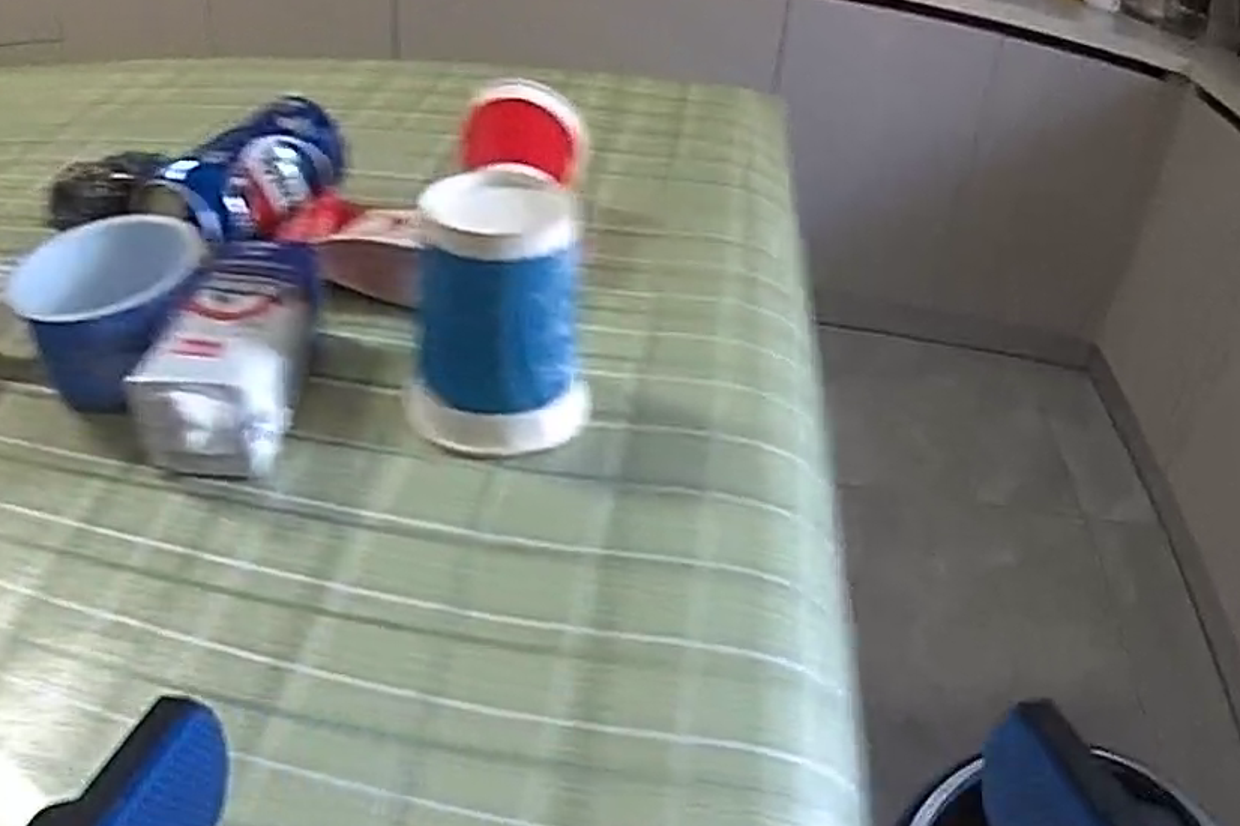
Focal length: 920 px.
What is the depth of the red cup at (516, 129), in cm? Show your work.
Physical span: about 6.4 cm
Edges: (465, 120), (588, 142)
Span in the image = sqrt((588 - 465)^2 + (142 - 120)^2) = 125 px
Distance from the camera = focal length * physical span / span in the image = 920 * 6.4 / 125 = 47.1 cm
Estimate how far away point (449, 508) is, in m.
0.310
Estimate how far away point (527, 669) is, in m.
0.261
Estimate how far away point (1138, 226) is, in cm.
171.0
